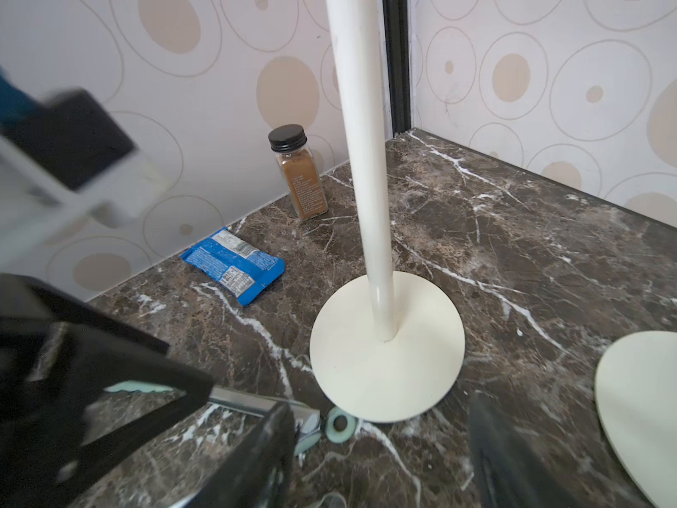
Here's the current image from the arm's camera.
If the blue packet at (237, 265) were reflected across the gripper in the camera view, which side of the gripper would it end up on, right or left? right
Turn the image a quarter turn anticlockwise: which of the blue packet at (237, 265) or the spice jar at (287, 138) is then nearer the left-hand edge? the spice jar
